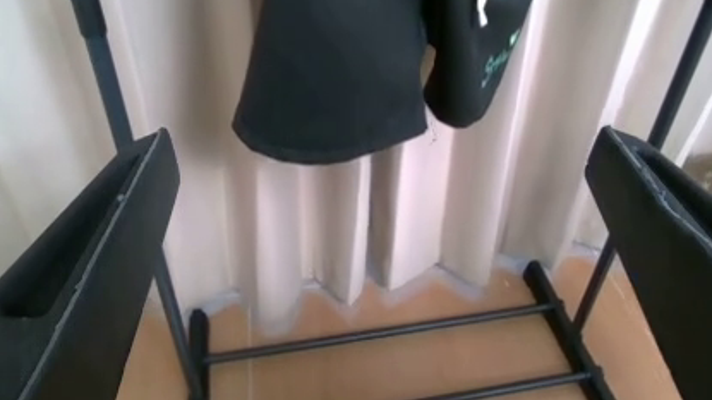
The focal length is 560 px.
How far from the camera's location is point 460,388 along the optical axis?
1.15 m

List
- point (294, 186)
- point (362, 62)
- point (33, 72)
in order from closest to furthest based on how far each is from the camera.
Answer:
point (362, 62) → point (33, 72) → point (294, 186)

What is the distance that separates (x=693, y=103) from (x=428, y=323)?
0.70 m

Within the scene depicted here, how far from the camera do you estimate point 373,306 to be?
1317 millimetres

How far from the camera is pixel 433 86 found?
722 mm

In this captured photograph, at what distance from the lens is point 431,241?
1.26m

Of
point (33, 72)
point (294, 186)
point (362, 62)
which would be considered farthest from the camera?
point (294, 186)

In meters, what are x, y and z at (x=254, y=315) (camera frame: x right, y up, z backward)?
(-0.230, -0.260, -1.279)

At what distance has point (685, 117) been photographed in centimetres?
108.9

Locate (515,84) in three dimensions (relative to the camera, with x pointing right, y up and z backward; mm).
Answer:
(274, 199, -959)

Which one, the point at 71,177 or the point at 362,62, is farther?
the point at 71,177

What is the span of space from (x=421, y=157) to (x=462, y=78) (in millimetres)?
401

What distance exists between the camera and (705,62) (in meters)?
1.00

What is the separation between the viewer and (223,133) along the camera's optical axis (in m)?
1.01

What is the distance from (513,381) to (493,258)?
274 mm

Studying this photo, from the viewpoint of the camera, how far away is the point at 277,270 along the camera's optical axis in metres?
1.20

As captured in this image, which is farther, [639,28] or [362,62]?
[639,28]

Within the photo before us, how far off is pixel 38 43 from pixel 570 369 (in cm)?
115.2

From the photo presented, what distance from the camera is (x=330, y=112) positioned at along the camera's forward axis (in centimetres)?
58.6

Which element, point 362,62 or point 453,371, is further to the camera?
point 453,371

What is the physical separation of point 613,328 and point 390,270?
0.51 metres

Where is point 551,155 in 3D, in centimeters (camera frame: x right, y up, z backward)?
(40.0, 9.2, -114.7)

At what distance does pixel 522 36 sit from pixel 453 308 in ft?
2.16
